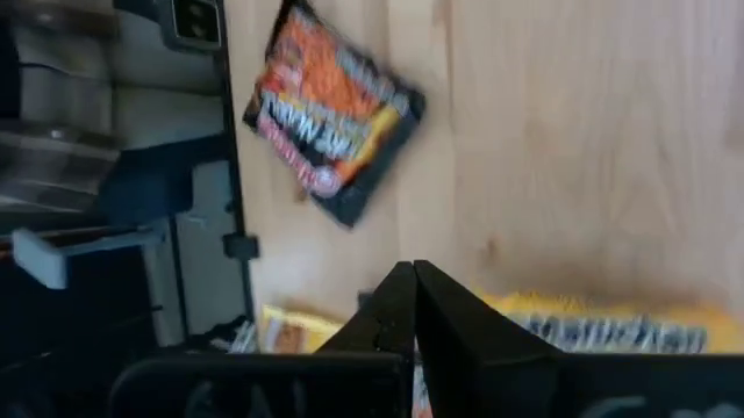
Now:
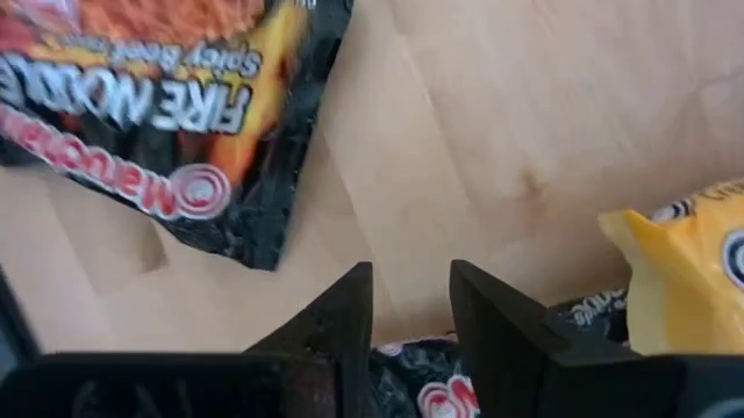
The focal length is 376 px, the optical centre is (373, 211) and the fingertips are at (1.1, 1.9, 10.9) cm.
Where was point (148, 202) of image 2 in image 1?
[302, 178]
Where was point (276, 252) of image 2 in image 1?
[353, 220]
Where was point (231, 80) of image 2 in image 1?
[354, 136]
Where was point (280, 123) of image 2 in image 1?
[370, 164]
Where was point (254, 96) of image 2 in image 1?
[362, 147]
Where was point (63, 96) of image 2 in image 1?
[284, 118]
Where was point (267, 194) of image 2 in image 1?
[353, 195]
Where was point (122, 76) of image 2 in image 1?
[309, 117]
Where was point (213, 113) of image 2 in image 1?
[341, 148]
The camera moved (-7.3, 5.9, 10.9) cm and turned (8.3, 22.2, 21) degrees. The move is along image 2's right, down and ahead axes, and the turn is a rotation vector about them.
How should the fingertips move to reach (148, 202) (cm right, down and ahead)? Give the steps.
Match in image 1: (302, 178)
Lens distortion: small
Without the rotation = (302, 178) rotated by (-8.3, -22.2, -21) degrees = (135, 294)
Shift in y = 294 - 202 = 92 px
Pixels from centre = 294 - 211 = 83 px
Depth = (focal length · move down - pixels from centre · move ahead) / shift = (376 · 5.9 - 83 · 10.9) / 92 = (2218.4 - 904.7) / 92 = 1313.7 / 92 = 14.3 cm
Right of the camera ≈ -8.7 cm
Down from the camera ≈ -0.4 cm
Offset = (right, down, depth) - fingertips = (-8.7, -0.4, 14.3) - (1.1, 1.9, 10.9) = (-9.8, -2.3, 3.4) cm
Between the fingers? no
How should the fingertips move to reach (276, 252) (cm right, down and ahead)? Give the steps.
Match in image 1: (353, 220)
Lens distortion: small
Without the rotation = (353, 220) rotated by (-8.3, -22.2, -21) degrees = (214, 314)
Shift in x = 214 - 276 = -62 px
Pixels from centre = 214 - 373 = -159 px
Depth = (focal length · move right - pixels from centre · move ahead) / shift = (376 · (-7.3) - (-159) · 10.9) / (-62) = (-2744.8 - (-1733.1)) / (-62) = -1011.7 / (-62) = 16.3 cm
Right of the camera = (x - centre x) · depth / focal length = (276 - 373) · 16.3 / 376 = -4.2 cm
Down from the camera = (y - centre y) · depth / focal length = (252 - 211) · 16.3 / 376 = 1.8 cm
Offset = (right, down, depth) - fingertips = (-4.2, 1.8, 16.3) - (1.1, 1.9, 10.9) = (-5.3, -0.1, 5.4) cm
Between the fingers? no
